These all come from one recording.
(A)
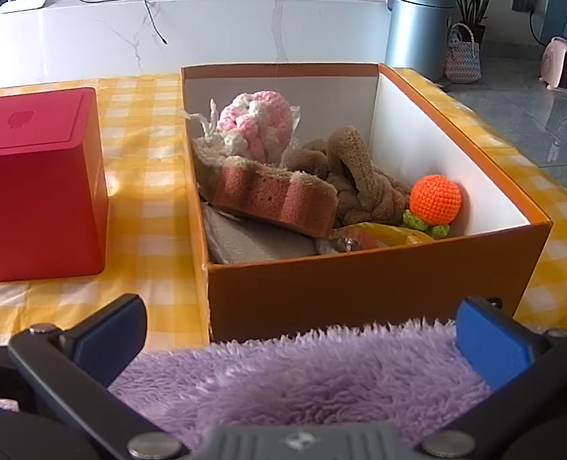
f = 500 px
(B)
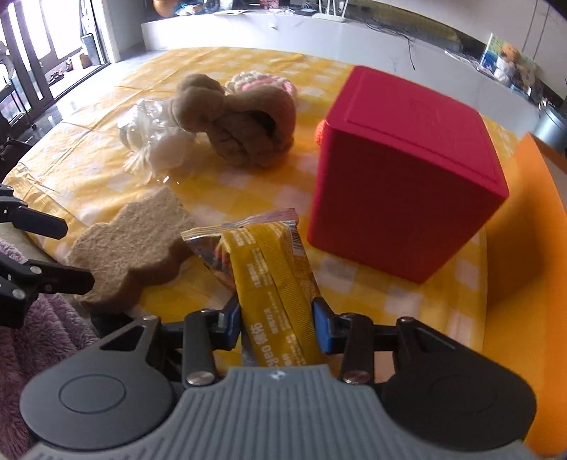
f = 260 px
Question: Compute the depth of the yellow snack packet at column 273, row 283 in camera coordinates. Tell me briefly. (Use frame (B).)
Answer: 0.132 m or so.

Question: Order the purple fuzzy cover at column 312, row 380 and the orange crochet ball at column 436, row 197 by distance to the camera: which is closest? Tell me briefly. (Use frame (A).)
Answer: Going with the purple fuzzy cover.

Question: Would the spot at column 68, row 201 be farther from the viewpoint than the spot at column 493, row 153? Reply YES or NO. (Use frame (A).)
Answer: NO.

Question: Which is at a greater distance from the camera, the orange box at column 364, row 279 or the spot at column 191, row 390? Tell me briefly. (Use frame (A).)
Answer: The orange box at column 364, row 279, it's more distant.

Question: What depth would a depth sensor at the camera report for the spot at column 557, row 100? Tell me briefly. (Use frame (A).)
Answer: Roughly 1.955 m from the viewpoint.

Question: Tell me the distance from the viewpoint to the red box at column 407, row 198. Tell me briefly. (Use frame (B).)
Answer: That's 0.143 m.

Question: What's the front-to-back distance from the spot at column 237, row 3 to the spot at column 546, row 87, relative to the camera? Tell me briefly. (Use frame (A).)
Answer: 0.314 m.

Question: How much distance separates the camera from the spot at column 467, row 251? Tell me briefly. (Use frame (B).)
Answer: About 0.222 m.

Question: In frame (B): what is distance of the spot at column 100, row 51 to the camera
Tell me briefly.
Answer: It's 1.591 m away.

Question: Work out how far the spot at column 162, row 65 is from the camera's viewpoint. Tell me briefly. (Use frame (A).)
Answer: Estimated at 1.834 m.

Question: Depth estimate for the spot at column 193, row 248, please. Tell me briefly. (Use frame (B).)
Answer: About 0.147 m from the camera.

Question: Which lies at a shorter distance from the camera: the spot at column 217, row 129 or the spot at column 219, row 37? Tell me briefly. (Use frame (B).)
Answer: The spot at column 217, row 129, I think.

